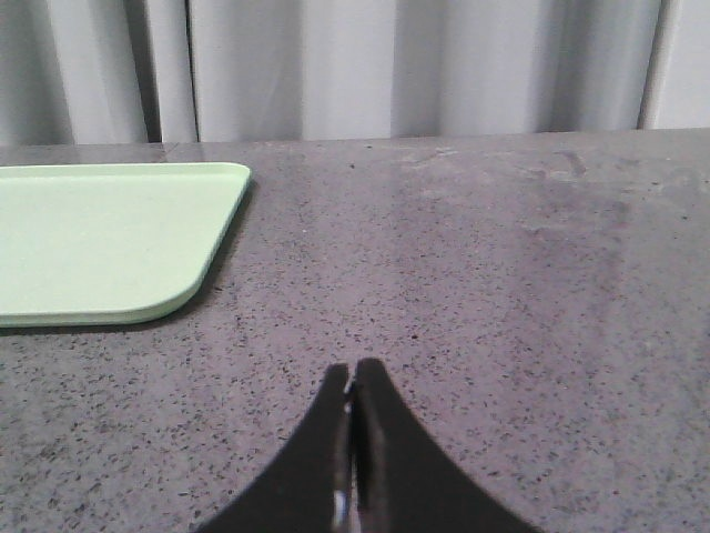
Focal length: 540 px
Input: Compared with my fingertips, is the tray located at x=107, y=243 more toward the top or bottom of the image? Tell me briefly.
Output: The tray located at x=107, y=243 is closer to the top edge than the fingertips.
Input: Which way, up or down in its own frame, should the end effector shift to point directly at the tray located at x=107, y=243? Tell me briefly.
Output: It's down in the gripper's frame.
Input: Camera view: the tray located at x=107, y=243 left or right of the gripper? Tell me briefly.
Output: I'd say left.
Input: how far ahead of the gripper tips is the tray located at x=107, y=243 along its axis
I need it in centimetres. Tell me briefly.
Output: About 26.3cm, forward only.
